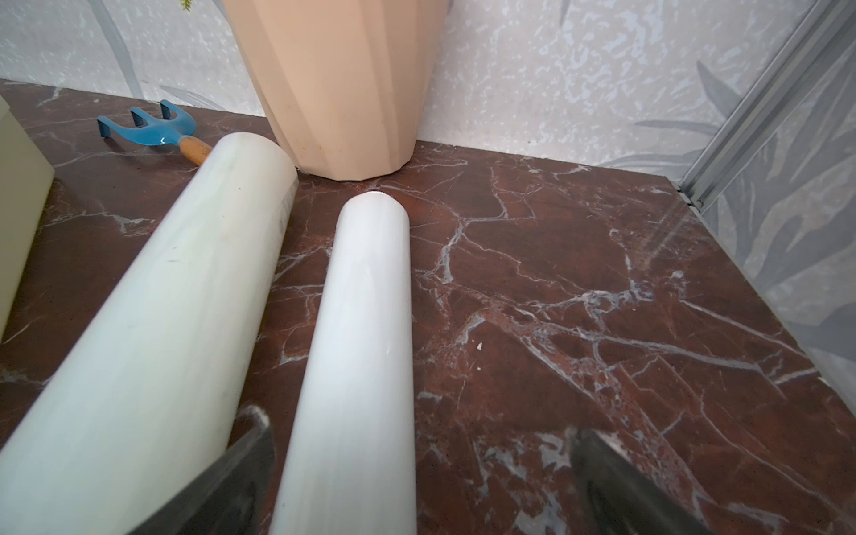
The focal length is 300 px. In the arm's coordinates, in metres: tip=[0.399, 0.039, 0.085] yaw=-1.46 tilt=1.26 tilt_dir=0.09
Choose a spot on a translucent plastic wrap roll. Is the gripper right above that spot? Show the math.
Translucent plastic wrap roll: pixel (126, 426)
Spot straight below the gripper: (412, 473)
Error right in the image ~ -0.111 m
Error up in the image ~ 0.008 m
Image right, in the arm's axes = (cos(yaw), sin(yaw)) = (cos(-1.46), sin(-1.46)) = (0.111, -0.994)
Image up, in the arm's axes = (-sin(yaw), cos(yaw)) = (0.994, 0.111)
Move = error right * image right + error up * image up = -0.111 * (0.111, -0.994) + 0.008 * (0.994, 0.111) = (-0.004, 0.111) m
New position = tip + move = (0.399, 0.039) + (-0.004, 0.111) = (0.395, 0.150) m
Length of the move = sqrt((-0.004)**2 + 0.111**2) = 0.111 m
Lined up (within 0.02 m)? 0.111 >= 0.02, so no
